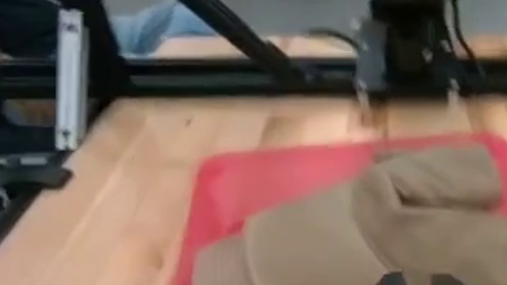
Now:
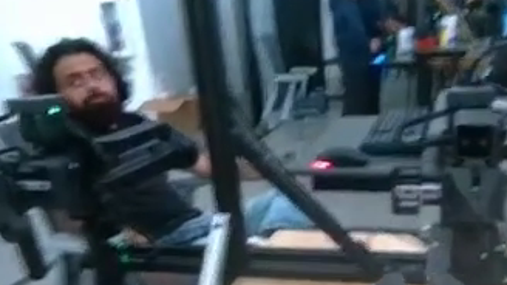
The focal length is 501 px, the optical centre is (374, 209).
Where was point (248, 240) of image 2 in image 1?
[124, 51]
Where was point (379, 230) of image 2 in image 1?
[295, 32]
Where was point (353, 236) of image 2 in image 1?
[261, 37]
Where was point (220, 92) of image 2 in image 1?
out of view
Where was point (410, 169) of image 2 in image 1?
out of view
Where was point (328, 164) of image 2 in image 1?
out of view
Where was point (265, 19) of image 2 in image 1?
out of view
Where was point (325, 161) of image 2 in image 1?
out of view
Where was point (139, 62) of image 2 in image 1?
out of view
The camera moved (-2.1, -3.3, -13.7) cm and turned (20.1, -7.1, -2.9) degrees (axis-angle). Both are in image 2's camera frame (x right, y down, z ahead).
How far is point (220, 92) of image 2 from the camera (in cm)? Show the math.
In image 1: out of view, so can't triangulate
Estimated depth ≈ 70.0 cm
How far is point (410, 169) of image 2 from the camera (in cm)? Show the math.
In image 1: out of view, so can't triangulate
Estimated depth ≈ 110.9 cm
